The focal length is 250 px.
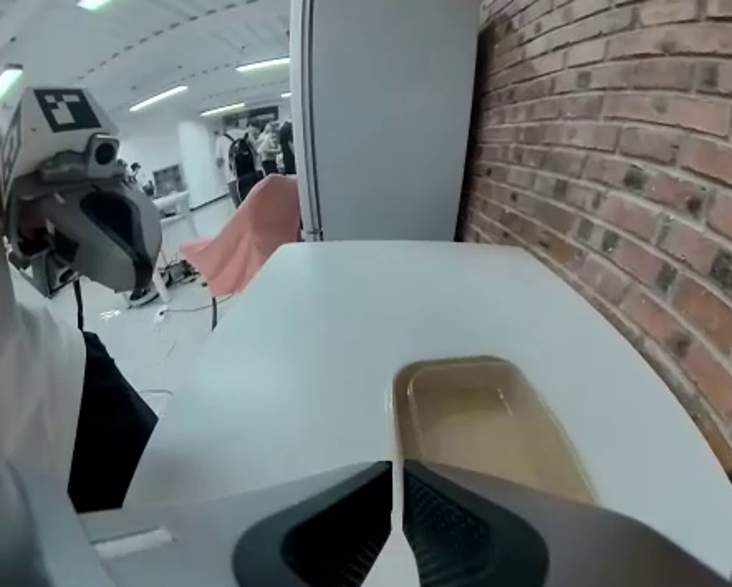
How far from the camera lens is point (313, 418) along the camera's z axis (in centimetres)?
19.8

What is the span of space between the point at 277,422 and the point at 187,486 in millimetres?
92

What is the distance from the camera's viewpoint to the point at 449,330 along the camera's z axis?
11.63 inches

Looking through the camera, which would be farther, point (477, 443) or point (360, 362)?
point (360, 362)

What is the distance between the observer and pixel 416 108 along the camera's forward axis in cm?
68.6

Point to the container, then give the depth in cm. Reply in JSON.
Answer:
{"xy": [489, 426], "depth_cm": 17.1}

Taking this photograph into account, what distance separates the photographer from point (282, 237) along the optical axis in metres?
1.099

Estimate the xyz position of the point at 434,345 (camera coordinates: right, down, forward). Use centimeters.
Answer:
(7.8, 5.9, 27.3)

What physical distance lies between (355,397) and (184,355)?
1667mm

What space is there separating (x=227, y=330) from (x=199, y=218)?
3.084 metres

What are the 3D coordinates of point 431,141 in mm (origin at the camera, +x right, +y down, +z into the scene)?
(191, -485, 735)

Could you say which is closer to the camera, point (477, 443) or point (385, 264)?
point (477, 443)

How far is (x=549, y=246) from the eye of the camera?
463 millimetres

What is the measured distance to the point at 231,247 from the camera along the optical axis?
1091 millimetres

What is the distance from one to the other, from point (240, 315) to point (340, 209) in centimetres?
58.5

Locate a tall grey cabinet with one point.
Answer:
[381, 105]

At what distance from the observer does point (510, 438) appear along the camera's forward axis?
15.7 cm

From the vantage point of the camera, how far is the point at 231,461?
16.2cm

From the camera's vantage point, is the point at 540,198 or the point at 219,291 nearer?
the point at 540,198
